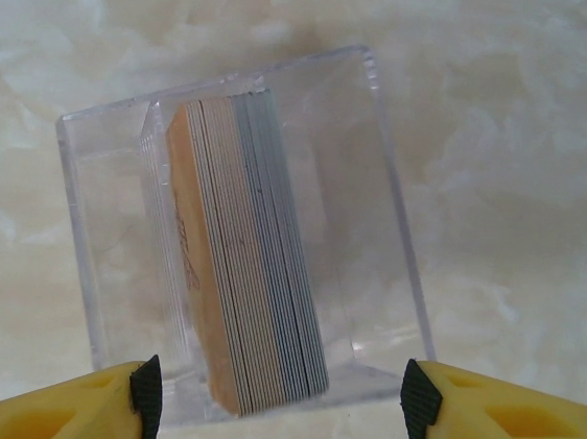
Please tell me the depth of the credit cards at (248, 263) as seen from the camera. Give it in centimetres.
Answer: Depth: 10.6 cm.
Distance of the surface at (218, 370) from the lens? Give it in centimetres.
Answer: 10.7 cm or so.
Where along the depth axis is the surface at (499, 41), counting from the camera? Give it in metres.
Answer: It's 0.198 m away.
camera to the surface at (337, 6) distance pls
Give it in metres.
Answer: That's 0.192 m.
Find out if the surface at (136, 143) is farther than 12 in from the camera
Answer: nope
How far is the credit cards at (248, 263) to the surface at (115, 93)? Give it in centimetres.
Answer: Best guess: 11.8 cm.
